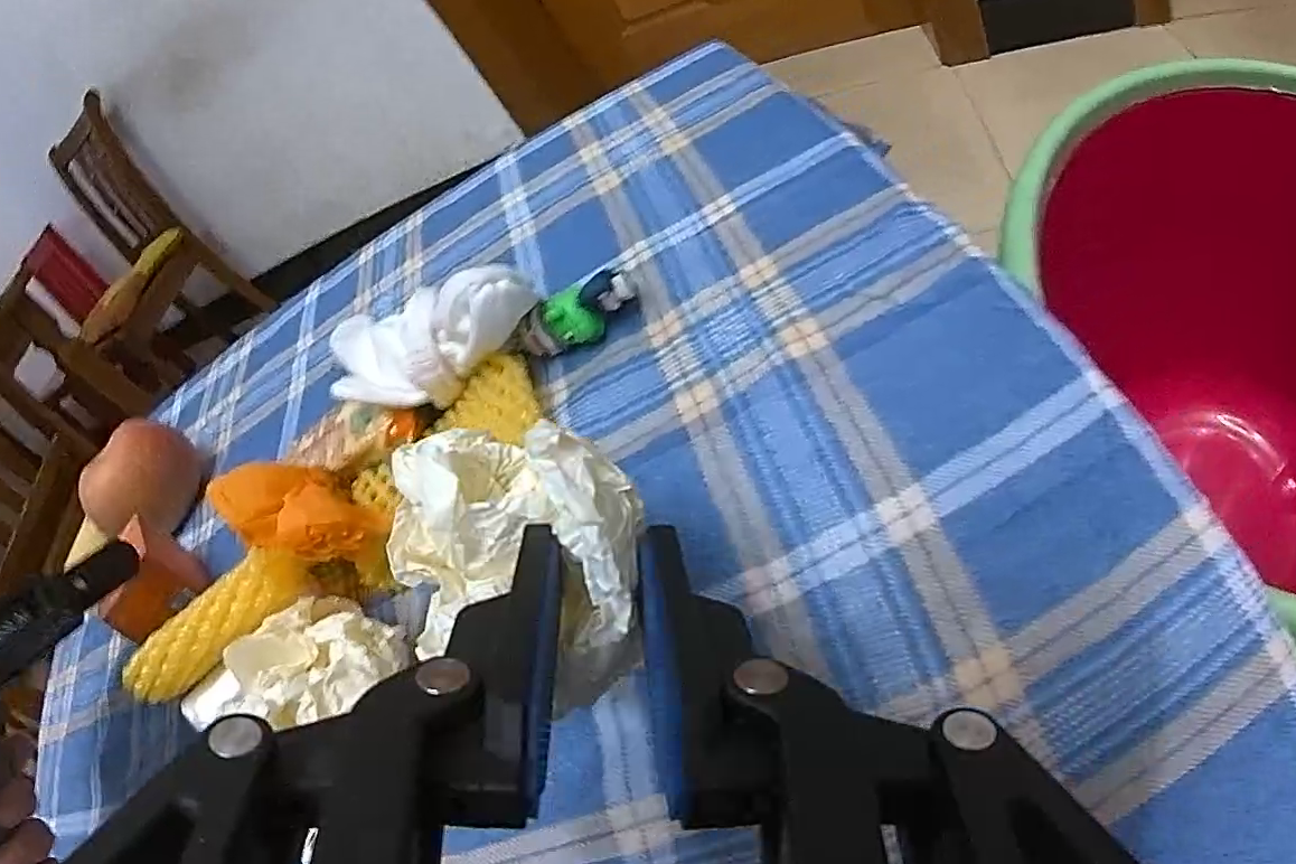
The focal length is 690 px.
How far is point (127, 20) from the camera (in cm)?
123.6
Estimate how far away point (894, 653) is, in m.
0.133
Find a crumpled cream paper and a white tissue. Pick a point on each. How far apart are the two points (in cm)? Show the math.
Crumpled cream paper: at (504, 503), depth ≈ 13.0 cm
White tissue: at (437, 335), depth ≈ 23.3 cm
Offset across the image ≈ 5.3 cm
Depth offset = 23.3 - 13.0 = 10.3 cm
Straight-line distance = √(offset across the image² + depth offset²) = √(5.3² + 10.3²) = 11.6 cm
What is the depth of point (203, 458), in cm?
36.6
